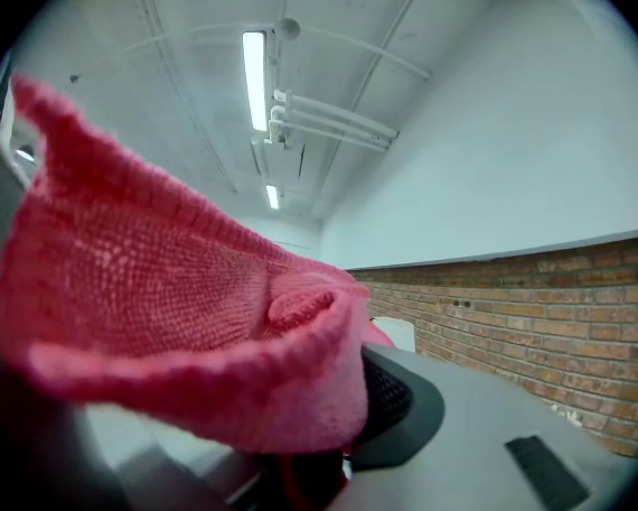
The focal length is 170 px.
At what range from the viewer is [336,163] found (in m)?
2.524

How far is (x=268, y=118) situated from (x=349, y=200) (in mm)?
1690

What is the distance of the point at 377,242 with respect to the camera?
1.546m

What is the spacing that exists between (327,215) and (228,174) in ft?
8.385

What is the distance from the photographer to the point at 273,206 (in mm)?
4164

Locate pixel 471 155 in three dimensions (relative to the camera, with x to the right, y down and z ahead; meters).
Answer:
(0.804, -0.539, 0.614)

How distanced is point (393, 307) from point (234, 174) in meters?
4.016

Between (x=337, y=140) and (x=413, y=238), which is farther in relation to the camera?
(x=337, y=140)

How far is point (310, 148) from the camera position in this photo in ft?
7.613

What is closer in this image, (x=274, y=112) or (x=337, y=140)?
(x=274, y=112)

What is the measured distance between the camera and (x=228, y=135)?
90.78 inches

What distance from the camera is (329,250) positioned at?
3.379m

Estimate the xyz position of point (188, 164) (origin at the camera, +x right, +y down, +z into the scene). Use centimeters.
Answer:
(-303.3, -207.7, 310.2)

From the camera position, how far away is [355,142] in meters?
1.659

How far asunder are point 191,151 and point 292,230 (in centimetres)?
307.1

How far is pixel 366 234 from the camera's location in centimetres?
182.2

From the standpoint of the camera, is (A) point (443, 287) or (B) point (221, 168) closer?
(A) point (443, 287)
